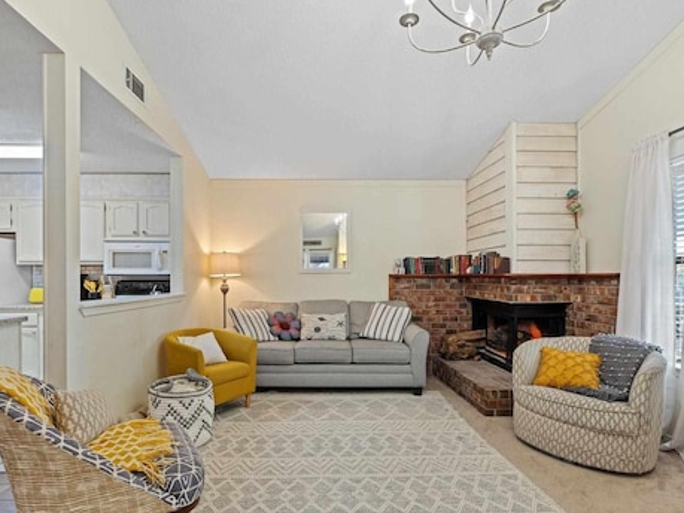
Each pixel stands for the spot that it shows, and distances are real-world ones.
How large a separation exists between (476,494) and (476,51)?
3298 mm

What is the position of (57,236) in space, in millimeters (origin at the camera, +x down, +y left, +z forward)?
(-125, 1809, 2571)

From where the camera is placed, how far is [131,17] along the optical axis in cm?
317

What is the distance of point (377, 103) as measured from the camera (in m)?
4.18

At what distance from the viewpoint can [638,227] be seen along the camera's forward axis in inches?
137

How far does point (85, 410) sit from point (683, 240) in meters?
4.14

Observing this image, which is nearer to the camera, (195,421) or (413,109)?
(195,421)

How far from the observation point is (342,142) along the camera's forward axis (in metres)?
4.81

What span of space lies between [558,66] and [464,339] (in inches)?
116

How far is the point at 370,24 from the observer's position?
3.29 metres

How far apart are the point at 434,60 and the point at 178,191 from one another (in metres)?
2.90

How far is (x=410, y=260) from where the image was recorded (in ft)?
18.2

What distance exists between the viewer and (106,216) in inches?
197

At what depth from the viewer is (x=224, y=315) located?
5.64m

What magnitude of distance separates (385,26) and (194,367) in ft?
10.4

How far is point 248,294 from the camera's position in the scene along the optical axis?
5.61 meters

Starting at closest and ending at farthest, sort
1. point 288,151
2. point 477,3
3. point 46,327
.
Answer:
point 46,327, point 477,3, point 288,151

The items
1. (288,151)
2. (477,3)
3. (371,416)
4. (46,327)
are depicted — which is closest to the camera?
(46,327)

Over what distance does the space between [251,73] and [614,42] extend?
2.95 metres

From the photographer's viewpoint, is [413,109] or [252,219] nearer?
[413,109]

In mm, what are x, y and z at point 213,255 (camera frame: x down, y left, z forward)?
(-3, 1657, 5285)

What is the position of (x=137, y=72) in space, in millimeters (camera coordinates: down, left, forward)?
(-1549, 1736, 3532)
